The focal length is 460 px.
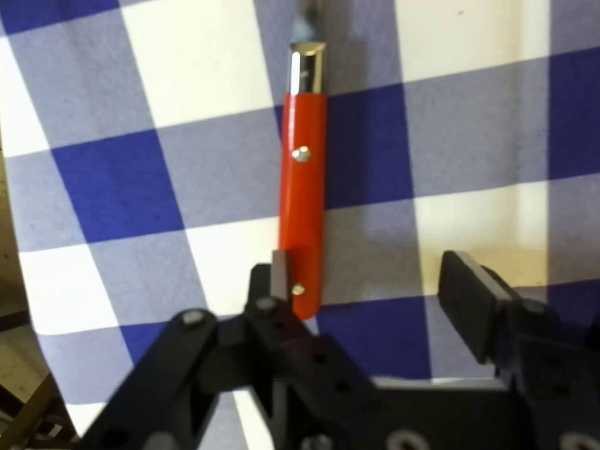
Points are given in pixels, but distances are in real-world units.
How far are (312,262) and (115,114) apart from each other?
0.09m

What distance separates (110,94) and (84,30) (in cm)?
2.2

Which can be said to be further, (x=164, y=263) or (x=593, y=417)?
(x=164, y=263)

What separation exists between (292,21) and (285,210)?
2.50 inches

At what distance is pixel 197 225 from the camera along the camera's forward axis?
183mm

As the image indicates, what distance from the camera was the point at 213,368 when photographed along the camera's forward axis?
0.363 feet

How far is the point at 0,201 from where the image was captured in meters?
1.03

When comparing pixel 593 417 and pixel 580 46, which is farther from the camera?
pixel 580 46

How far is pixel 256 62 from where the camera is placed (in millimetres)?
156

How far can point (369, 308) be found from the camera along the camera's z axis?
0.631ft

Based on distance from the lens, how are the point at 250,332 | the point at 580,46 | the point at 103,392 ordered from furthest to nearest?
the point at 103,392 → the point at 580,46 → the point at 250,332

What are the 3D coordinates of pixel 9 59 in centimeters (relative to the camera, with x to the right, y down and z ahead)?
(-10.5, -6.0, 16.1)

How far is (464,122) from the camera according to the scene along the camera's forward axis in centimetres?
15.9

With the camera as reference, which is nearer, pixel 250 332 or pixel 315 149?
pixel 250 332

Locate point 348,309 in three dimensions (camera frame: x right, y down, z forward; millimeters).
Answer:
(20, 35, 193)

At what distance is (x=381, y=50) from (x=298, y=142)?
4.0cm

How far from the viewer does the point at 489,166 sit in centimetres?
16.5

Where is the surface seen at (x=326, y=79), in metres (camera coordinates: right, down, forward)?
(0.009, -0.049, 0.155)

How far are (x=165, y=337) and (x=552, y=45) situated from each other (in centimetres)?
14.5

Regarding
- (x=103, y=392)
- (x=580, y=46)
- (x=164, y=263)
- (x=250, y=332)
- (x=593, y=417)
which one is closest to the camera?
(x=593, y=417)

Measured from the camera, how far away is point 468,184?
0.17 metres

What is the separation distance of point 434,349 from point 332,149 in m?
0.10

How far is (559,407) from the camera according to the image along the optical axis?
3.31 inches
